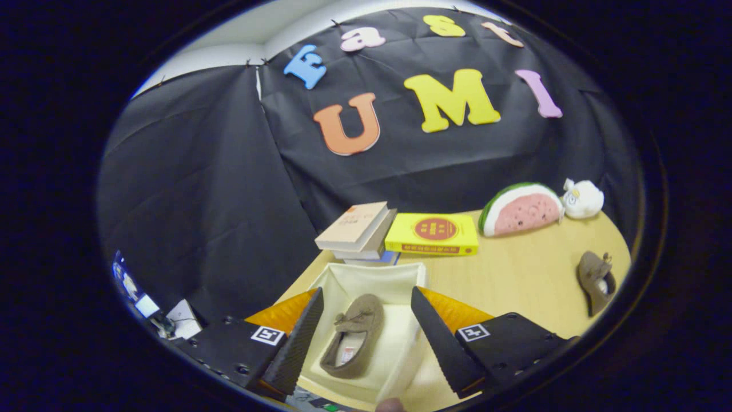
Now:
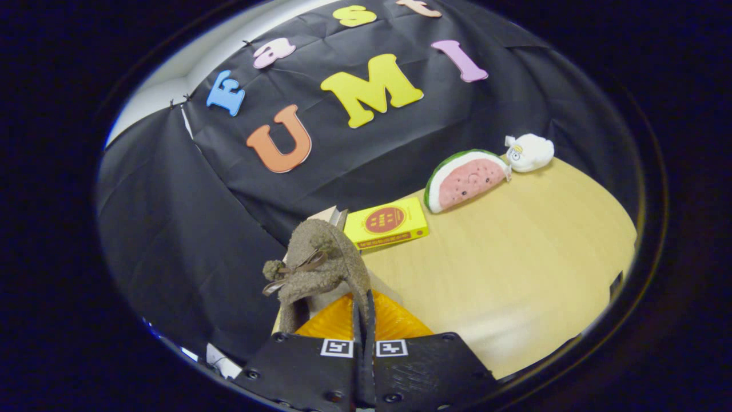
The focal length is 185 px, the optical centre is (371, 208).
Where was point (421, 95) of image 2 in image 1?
[498, 118]
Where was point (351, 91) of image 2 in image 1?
[433, 96]
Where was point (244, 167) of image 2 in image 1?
[303, 139]
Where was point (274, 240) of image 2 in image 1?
[307, 218]
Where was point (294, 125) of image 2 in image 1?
[368, 112]
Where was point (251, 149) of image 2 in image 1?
[316, 124]
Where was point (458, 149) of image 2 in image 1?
[522, 179]
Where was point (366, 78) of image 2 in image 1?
[450, 87]
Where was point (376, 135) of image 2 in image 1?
[446, 145]
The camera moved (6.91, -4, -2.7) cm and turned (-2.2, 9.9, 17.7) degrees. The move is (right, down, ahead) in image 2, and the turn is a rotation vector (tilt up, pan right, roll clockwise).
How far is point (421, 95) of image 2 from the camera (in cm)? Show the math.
Same point in image 1: (498, 118)
Lens distortion: too large to triangulate
Estimated depth: about 61.6 cm
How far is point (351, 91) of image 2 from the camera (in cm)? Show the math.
Same point in image 1: (433, 96)
Lens distortion: too large to triangulate
Estimated depth: about 62.0 cm
